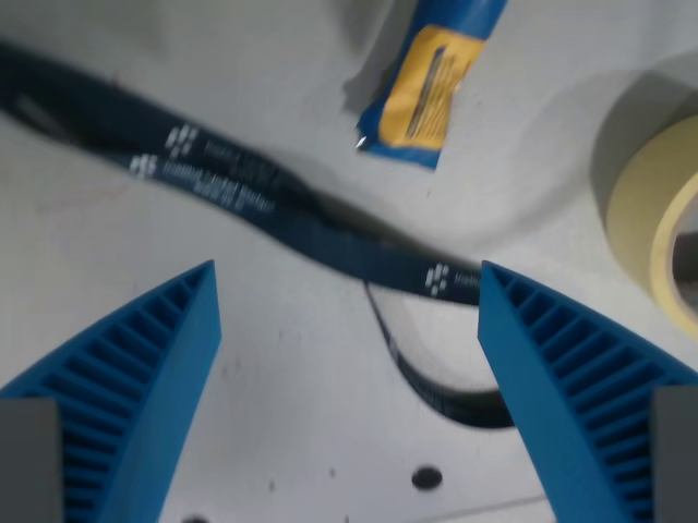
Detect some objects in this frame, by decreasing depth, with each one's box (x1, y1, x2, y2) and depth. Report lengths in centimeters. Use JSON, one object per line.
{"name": "black lanyard", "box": [0, 44, 512, 428], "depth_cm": 29.1}
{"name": "beige masking tape roll", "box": [606, 117, 698, 340], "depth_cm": 28.6}
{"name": "blue snack bar wrapper", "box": [358, 0, 506, 169], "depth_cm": 27.2}

